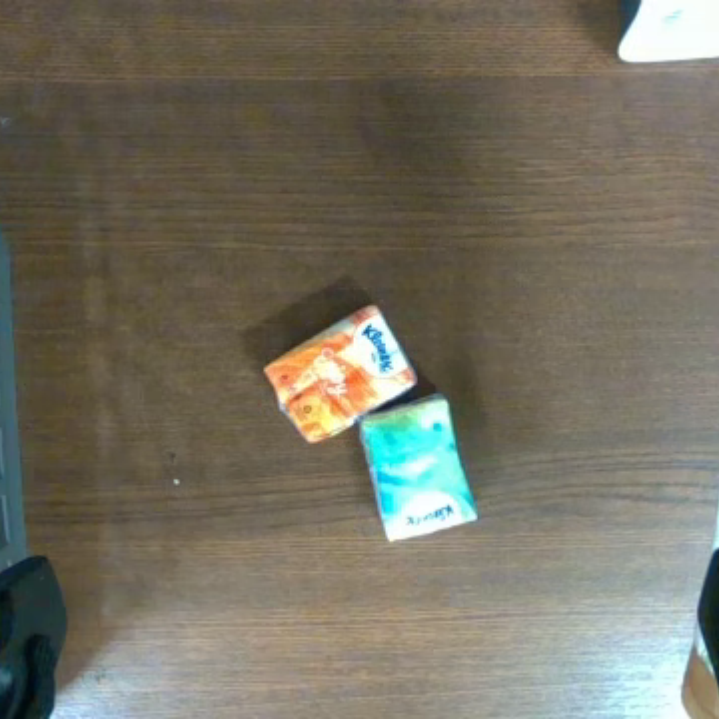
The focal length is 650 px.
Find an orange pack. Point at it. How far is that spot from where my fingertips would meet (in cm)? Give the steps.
Where the fingertips would meet: pixel (381, 590), depth ~ 9.5 cm
Orange pack: pixel (342, 372), depth ~ 37.5 cm
Ahead = object depth - fingertip depth = 37.5 - 9.5 = 28.0 cm
Right of the fingertips ~ -2.5 cm
Down from the fingertips ~ -2.7 cm
Distance = sqrt(ahead**2 + right**2 + down**2) = sqrt(28.0**2 + (-2.5)**2 + (-2.7)**2) = 28.2 cm
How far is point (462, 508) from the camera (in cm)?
37.4
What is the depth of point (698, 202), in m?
0.41
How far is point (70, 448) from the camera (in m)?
0.39
